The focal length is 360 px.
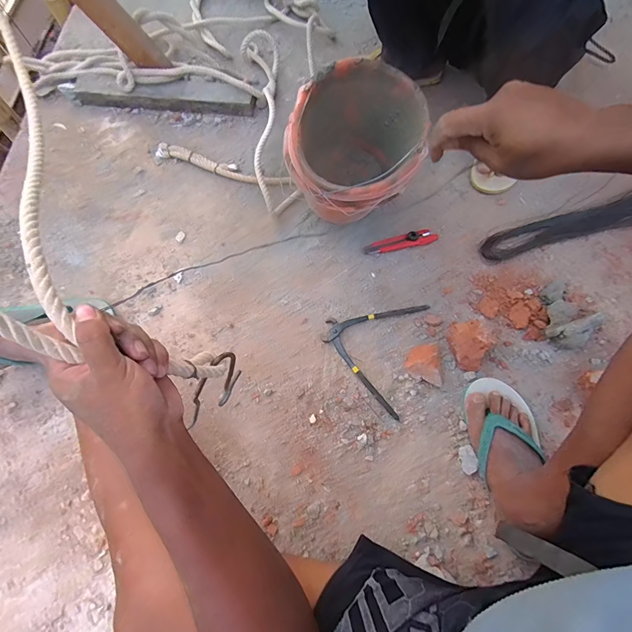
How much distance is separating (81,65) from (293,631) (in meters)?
1.11

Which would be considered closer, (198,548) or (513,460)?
(198,548)

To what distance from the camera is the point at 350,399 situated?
0.66 m

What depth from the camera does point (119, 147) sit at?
0.82 m

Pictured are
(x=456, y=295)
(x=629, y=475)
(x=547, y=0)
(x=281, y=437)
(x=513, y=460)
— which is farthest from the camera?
(x=456, y=295)

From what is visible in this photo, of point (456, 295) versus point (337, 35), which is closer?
point (456, 295)

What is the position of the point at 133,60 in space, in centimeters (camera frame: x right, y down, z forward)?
(-39.1, -54.9, 77.9)

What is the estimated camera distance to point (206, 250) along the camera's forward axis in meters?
0.76

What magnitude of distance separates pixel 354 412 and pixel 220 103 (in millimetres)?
716

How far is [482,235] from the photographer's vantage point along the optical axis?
75.5cm

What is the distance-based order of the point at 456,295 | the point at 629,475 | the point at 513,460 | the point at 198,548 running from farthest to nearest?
the point at 456,295 → the point at 513,460 → the point at 629,475 → the point at 198,548

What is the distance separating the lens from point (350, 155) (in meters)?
0.75

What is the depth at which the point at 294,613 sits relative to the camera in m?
0.34

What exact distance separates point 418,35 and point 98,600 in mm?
1141

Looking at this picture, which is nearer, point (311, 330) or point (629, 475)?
point (629, 475)

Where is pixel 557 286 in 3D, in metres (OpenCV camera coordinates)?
(0.478, -0.058, 0.719)

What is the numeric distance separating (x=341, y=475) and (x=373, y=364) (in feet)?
0.66

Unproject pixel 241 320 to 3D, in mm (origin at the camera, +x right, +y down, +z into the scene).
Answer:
(-146, 8, 713)

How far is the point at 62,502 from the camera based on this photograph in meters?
0.62

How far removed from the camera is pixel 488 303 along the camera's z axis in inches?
28.13

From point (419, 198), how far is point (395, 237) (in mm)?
98

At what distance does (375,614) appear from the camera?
401 mm

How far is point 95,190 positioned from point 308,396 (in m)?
0.64
